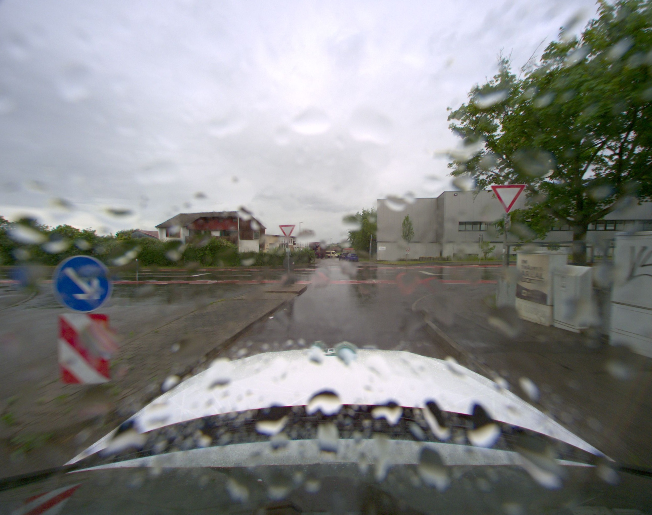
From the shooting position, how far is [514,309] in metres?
5.36

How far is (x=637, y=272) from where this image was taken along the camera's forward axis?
3.19m

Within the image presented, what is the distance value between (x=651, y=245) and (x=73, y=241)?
44.6 metres

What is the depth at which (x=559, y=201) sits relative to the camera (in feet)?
26.7

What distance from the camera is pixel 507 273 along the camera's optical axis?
241 inches

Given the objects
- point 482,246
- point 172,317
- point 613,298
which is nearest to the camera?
point 172,317

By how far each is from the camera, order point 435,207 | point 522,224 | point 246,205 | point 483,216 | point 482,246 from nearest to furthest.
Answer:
point 522,224, point 246,205, point 482,246, point 483,216, point 435,207

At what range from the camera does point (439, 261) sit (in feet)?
107

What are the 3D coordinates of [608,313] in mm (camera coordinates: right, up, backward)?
(4054, -831, -3559)

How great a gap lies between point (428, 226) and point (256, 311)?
40233mm

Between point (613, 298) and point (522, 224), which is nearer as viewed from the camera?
point (613, 298)

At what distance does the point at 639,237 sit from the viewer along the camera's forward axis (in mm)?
3205

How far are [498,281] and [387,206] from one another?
3824cm

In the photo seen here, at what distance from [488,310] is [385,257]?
37.8 meters

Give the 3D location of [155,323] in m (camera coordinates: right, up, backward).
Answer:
(-2.01, -0.77, -2.81)

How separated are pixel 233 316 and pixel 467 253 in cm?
3777

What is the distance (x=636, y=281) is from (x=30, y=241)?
52.4 m

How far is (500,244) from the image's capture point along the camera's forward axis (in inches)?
1382

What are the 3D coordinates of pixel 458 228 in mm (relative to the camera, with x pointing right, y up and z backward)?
(18938, 3947, -36013)

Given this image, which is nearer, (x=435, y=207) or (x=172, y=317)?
(x=172, y=317)

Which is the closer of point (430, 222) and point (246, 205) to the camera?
point (246, 205)

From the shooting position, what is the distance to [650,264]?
122 inches

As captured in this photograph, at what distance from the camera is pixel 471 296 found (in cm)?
890
